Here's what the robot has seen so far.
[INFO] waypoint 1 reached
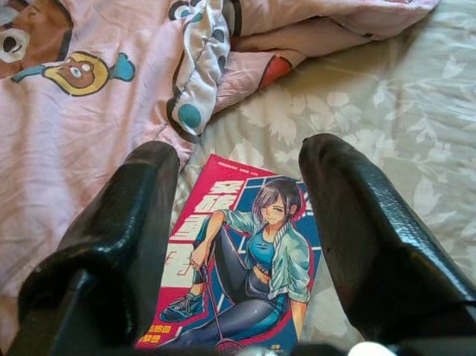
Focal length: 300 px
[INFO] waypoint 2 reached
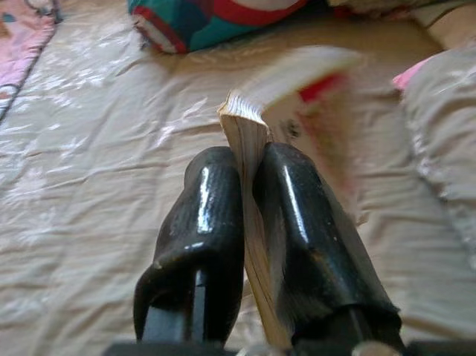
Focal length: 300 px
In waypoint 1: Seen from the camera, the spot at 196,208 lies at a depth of 29.8 centimetres.
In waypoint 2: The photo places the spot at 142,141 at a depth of 53.7 centimetres.
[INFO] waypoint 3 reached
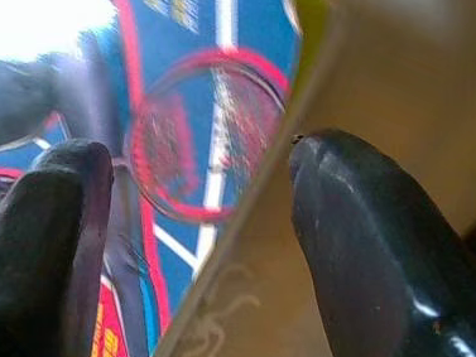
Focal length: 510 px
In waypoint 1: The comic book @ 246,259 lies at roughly 27.3 centimetres from the camera.
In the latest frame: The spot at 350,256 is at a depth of 7.4 centimetres.
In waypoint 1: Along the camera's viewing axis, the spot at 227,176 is 31.5 centimetres out.
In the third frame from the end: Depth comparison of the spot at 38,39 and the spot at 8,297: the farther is the spot at 38,39.
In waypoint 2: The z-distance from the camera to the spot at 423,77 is 43.4 centimetres.
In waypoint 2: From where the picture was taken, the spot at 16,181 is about 51.3 centimetres away.
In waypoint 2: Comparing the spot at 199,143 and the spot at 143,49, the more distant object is the spot at 143,49.
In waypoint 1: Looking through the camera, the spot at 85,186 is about 28.0 centimetres away.
